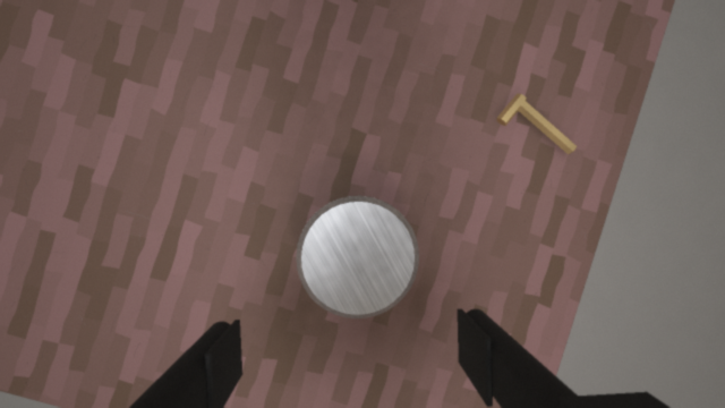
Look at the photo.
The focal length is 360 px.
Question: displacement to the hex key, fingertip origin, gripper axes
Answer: right by 144 millimetres; up by 114 millimetres; forward by 134 millimetres

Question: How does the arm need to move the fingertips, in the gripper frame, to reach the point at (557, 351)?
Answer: right by 168 millimetres; down by 70 millimetres; forward by 139 millimetres

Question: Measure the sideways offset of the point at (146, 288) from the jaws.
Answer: left by 153 millimetres

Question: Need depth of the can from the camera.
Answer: 244 millimetres

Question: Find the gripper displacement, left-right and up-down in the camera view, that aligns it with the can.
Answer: right by 5 millimetres; up by 15 millimetres

